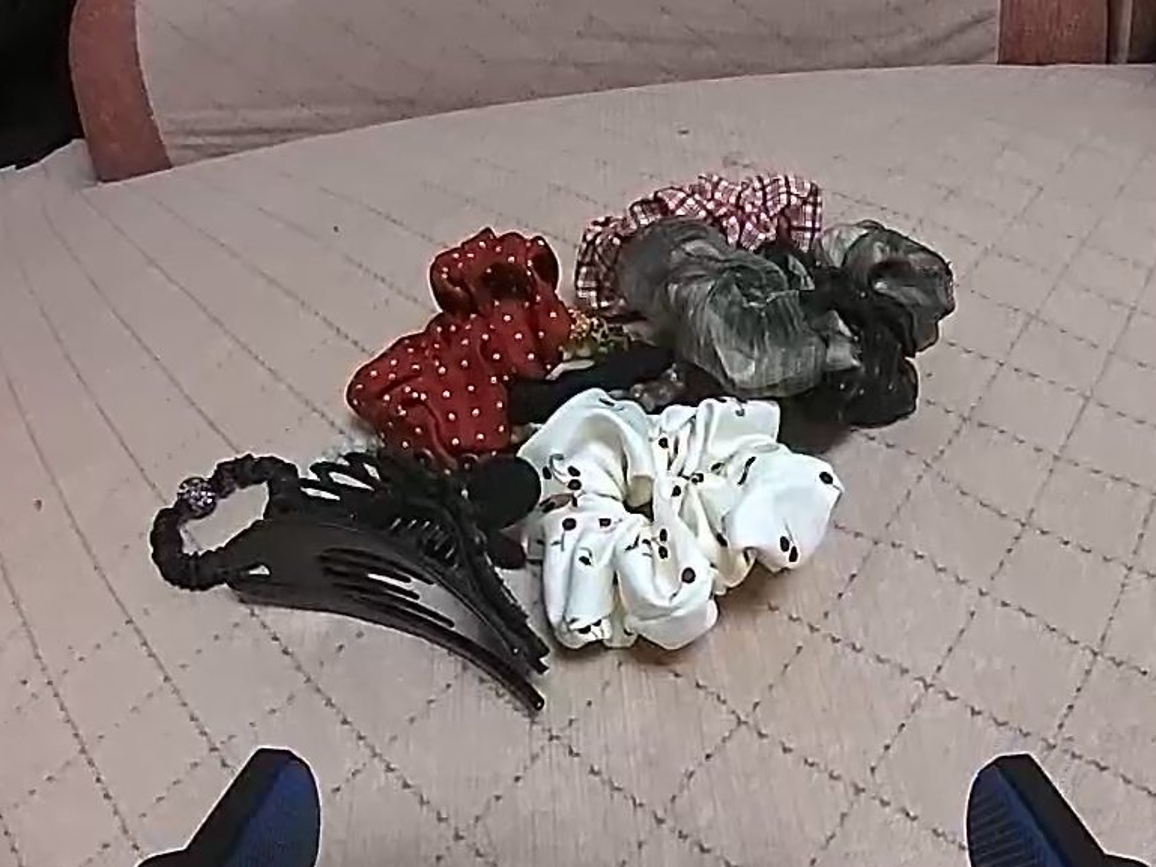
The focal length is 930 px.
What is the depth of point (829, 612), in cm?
23.7
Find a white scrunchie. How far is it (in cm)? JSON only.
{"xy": [654, 511], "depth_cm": 22.1}
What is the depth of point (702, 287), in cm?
26.4
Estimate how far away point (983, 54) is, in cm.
56.6
